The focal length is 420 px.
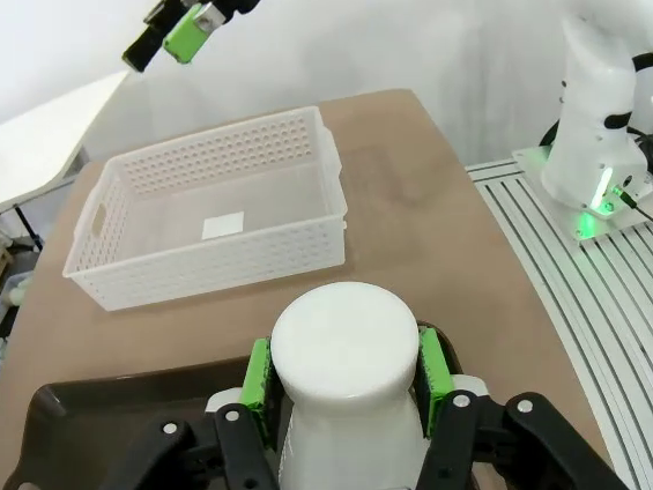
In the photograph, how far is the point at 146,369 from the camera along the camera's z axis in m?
0.356

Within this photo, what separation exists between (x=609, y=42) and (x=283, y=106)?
107.7cm

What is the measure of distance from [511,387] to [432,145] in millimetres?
347

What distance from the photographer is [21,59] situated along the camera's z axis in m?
1.027

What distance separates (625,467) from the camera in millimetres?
344

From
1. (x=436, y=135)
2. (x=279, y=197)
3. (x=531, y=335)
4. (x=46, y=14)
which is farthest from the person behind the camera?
(x=46, y=14)

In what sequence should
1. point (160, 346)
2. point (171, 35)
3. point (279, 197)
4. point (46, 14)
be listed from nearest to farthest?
point (171, 35), point (160, 346), point (279, 197), point (46, 14)

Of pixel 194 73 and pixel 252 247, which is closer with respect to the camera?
pixel 252 247

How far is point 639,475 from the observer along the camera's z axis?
0.329m

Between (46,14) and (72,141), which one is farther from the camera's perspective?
(46,14)

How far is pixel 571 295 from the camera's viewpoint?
0.526 meters

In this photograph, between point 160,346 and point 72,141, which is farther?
point 72,141

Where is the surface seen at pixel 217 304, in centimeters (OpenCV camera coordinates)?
(-10.7, 5.9, 40.0)

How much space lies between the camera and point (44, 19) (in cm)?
95.9

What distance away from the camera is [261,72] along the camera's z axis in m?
1.263

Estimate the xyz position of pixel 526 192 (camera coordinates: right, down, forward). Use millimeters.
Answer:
(353, -92, 679)

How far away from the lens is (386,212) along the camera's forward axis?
46.0 centimetres

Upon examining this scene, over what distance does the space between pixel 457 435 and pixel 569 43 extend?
630 millimetres

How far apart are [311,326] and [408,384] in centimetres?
3.7

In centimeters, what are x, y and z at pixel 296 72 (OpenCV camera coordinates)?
(-9.9, -56.3, 128.5)

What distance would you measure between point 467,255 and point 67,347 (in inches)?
17.06

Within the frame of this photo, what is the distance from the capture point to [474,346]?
32.9cm

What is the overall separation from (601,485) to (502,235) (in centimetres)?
37.2
